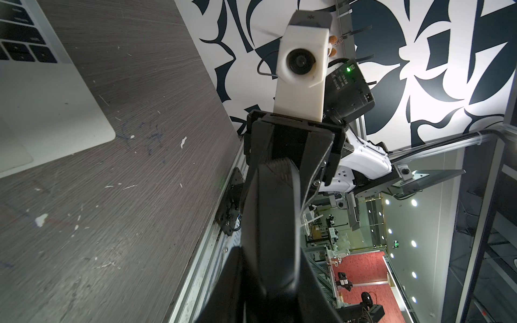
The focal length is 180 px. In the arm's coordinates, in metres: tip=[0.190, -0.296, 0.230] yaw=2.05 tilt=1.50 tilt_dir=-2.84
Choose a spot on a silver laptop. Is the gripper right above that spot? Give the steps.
Silver laptop: at (54, 122)
Going straight down, the gripper lands at: (21, 310)
Offset right in the picture ≈ -0.094 m (measured parallel to the ground, though from here the point appears right of the landing spot)
Offset up in the picture ≈ 0.128 m
Picture right, in the arm's axes = (cos(yaw), sin(yaw)) = (cos(2.05), sin(2.05)) = (-0.461, 0.887)
Picture up, in the arm's axes = (-sin(yaw), cos(yaw)) = (-0.887, -0.461)
Move = offset right × picture right + offset up × picture up = -0.094 × (-0.461, 0.887) + 0.128 × (-0.887, -0.461) = (-0.070, -0.142) m
Goal = tip + move = (0.190, -0.296) + (-0.070, -0.142) = (0.120, -0.438) m
Distance to move = √((-0.070)² + (-0.142)²) = 0.158 m
Lined up (within 0.02 m)? 0.158 ≥ 0.02, so no
